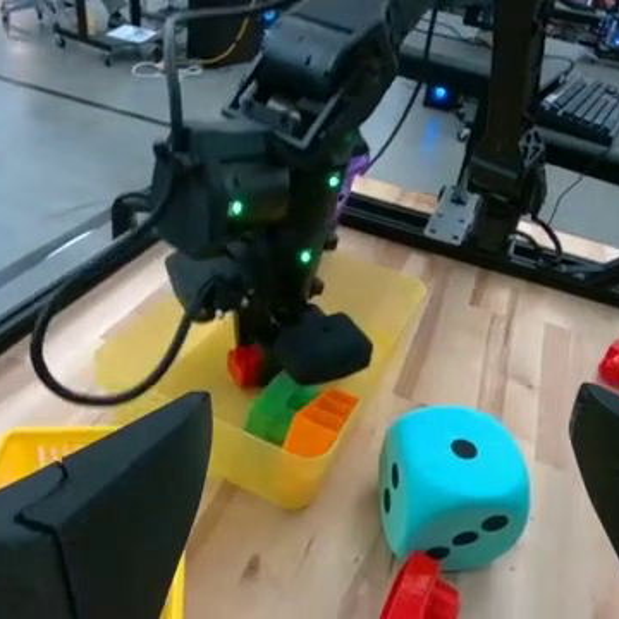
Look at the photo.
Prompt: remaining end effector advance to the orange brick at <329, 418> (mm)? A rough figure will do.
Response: 242 mm ahead.

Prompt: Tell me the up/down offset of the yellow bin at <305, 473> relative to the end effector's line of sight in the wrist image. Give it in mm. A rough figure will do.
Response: Nudge it 159 mm down.

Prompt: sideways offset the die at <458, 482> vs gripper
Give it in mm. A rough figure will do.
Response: Approximately 58 mm right.

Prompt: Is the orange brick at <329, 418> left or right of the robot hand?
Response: The answer is left.

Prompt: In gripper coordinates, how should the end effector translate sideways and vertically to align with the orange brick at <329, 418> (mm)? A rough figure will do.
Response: Move the gripper 20 mm left and 144 mm down.

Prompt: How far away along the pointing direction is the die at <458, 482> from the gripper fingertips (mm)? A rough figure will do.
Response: That'd be 181 mm.

